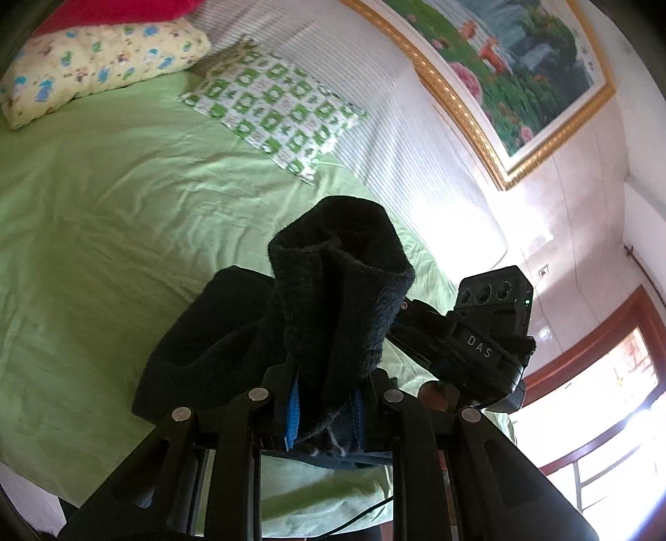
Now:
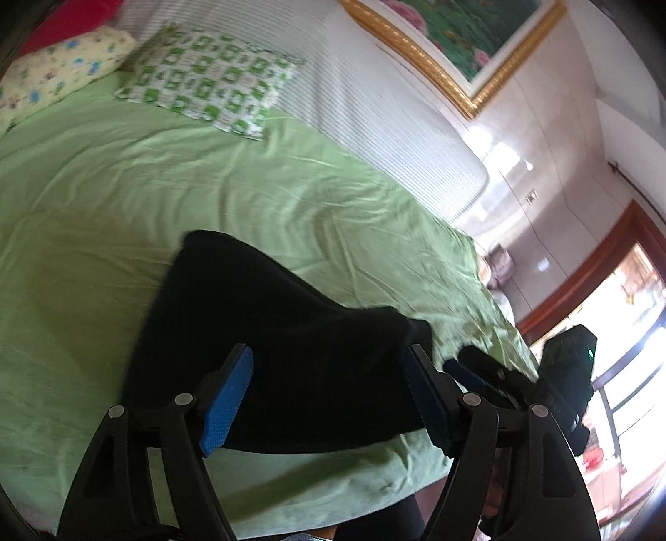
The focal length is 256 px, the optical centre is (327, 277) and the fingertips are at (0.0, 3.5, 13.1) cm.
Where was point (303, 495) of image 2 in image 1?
[308, 508]
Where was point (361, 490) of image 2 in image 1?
[348, 511]
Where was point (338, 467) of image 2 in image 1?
[336, 490]
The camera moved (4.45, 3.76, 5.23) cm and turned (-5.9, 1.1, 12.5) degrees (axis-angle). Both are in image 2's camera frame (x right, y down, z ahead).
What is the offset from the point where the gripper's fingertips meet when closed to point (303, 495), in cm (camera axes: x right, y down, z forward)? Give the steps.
In image 1: (308, 508)
Lens distortion: too large to triangulate
Depth: about 14.8 cm
Right of the camera: about -1.9 cm
Down from the camera: about 17.4 cm
From the fingertips = (right, down, depth) - fingertips = (-1.9, 17.4, 14.8) - (0.0, 3.5, 13.1) = (-1.9, 13.9, 1.7) cm
Between the fingers? no
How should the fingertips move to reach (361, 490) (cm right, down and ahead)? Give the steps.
In image 1: (348, 511)
Lens distortion: too large to triangulate
Depth: about 16.8 cm
Right of the camera: about 3.0 cm
Down from the camera: about 19.0 cm
From the fingertips = (right, down, depth) - fingertips = (3.0, 19.0, 16.8) - (0.0, 3.5, 13.1) = (3.0, 15.5, 3.7) cm
Between the fingers? no
